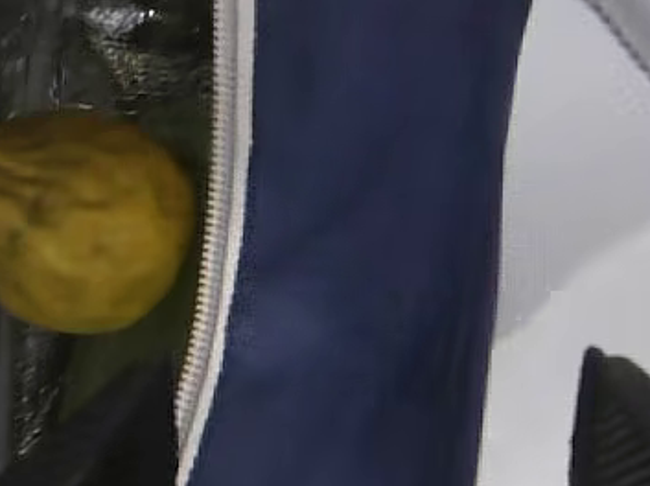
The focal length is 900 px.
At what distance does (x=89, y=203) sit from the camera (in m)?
0.23

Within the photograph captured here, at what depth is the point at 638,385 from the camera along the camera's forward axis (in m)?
0.10

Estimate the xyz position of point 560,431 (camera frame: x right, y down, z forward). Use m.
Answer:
(0.084, 0.067, 0.319)

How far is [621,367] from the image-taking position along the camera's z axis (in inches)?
4.35

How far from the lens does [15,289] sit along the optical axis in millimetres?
233

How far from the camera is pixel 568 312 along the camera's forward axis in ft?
1.07

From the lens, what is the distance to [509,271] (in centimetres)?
34.0

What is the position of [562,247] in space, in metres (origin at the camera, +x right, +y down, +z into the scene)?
(0.089, 0.002, 0.332)

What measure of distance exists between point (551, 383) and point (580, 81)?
0.382 ft

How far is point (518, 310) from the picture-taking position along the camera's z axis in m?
0.34

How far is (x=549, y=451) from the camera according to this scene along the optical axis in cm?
31.9

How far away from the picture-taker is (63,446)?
0.10m

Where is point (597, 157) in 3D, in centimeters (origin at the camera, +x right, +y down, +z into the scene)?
(10.3, -3.2, 33.5)
